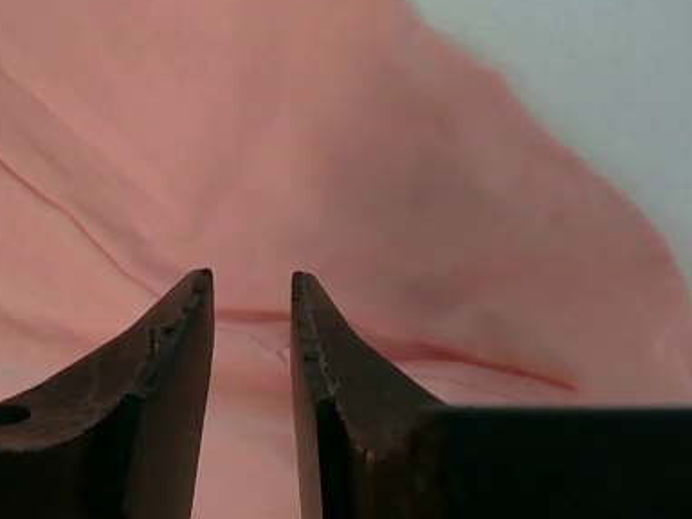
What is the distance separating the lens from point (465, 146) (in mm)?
219

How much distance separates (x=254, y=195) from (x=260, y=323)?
0.143 feet

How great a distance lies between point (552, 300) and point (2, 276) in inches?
7.04

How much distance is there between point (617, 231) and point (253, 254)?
119 millimetres

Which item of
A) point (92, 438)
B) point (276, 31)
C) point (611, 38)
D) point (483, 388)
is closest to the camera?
point (92, 438)

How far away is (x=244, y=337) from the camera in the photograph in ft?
0.76

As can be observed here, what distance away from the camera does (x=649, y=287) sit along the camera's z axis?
25.1 centimetres

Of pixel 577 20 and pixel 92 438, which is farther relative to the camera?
pixel 577 20

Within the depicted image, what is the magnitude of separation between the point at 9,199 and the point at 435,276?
13.6 centimetres

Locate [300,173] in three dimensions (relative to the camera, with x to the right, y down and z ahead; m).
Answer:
(-0.014, -0.026, 0.215)

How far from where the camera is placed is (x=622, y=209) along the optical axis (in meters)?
0.24

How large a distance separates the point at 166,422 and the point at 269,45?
5.03 inches

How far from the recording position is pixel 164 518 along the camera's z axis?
10.3cm

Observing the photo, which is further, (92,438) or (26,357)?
(26,357)

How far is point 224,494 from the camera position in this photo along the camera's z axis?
0.855ft

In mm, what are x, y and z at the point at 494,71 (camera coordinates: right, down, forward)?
(44, -57, 214)

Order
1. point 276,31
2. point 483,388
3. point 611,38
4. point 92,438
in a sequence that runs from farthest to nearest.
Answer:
point 483,388 > point 611,38 > point 276,31 > point 92,438

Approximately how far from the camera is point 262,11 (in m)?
0.19

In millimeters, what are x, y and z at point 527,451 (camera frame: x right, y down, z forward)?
(8, 9, 34)

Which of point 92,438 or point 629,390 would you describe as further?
point 629,390

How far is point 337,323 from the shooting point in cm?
11.4

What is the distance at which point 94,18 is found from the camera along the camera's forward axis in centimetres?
18.7

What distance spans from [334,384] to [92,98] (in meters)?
0.14
